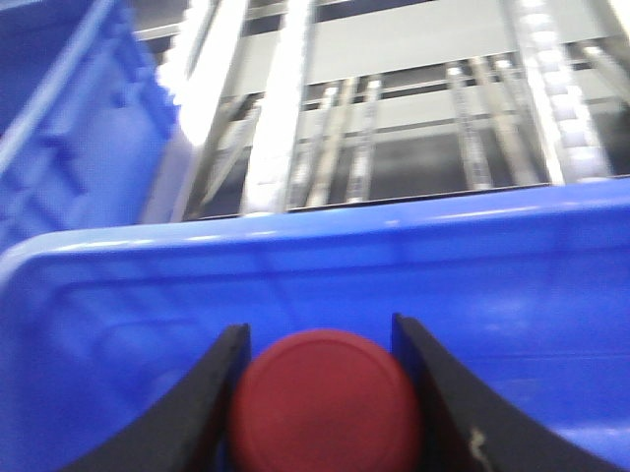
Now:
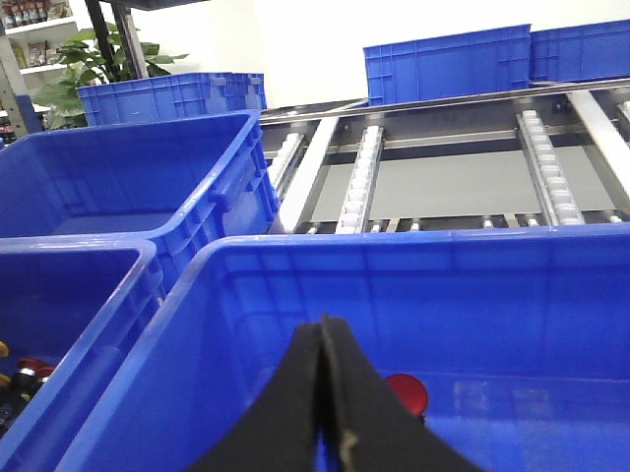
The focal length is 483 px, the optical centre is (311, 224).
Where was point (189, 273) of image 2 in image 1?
out of view
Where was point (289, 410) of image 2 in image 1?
on the gripper
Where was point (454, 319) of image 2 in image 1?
[409, 315]
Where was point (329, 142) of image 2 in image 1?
[248, 3]
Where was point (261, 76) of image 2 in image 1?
out of view
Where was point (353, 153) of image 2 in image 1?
[283, 16]
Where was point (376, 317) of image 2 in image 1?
[297, 318]
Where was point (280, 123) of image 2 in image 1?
out of view
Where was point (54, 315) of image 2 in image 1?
out of view
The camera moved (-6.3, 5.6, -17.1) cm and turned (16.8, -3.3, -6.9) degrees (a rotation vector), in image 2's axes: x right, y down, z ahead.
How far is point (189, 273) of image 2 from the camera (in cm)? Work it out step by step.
In image 1: out of view, so can't triangulate
Depth ~ 40.0 cm
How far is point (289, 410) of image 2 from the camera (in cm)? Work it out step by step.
In image 1: it moves with the camera, so can't triangulate
Depth ~ 7.6 cm
